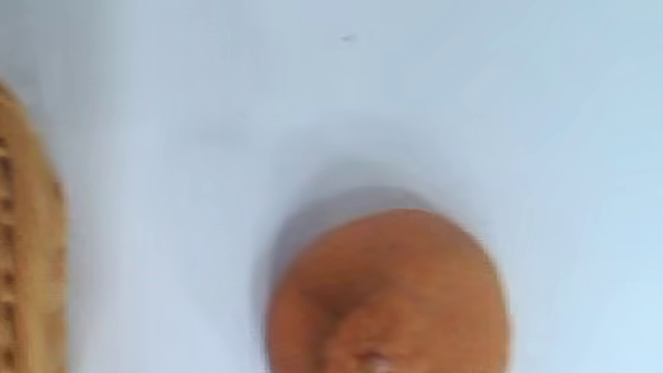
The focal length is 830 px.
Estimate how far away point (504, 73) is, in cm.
29.9
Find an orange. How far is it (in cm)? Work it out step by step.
Location: (387, 332)
Edge pixels: (270, 367), (507, 303)
Size in pixels = sqrt((507 - 270)**2 + (367 - 303)**2) = 245 px
Real size ~ 8.9 cm
Distance from the camera = focal length * real size / size in pixels = 830 * 8.9 / 245 = 30.2 cm
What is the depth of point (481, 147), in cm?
30.3
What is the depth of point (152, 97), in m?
0.32
